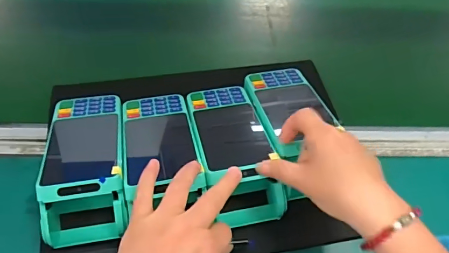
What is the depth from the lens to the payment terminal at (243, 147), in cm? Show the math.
Edges: (220, 88), (255, 223)
Physical span parallel to the image plane ≈ 15.4 cm
Span in pixels = √((255 - 220)² + (223 - 88)²) = 139 px
Focal length ≈ 390 px
Depth = focal length · physical span / span in pixels = 390 · 15.4 / 139 = 43.2 cm
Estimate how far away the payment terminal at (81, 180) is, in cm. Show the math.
Edges: (76, 97), (84, 243)
Physical span parallel to the image plane ≈ 15.5 cm
Span in pixels = √((84 - 76)² + (243 - 97)²) = 146 px
Depth = focal length · physical span / span in pixels = 390 · 15.5 / 146 = 41.4 cm
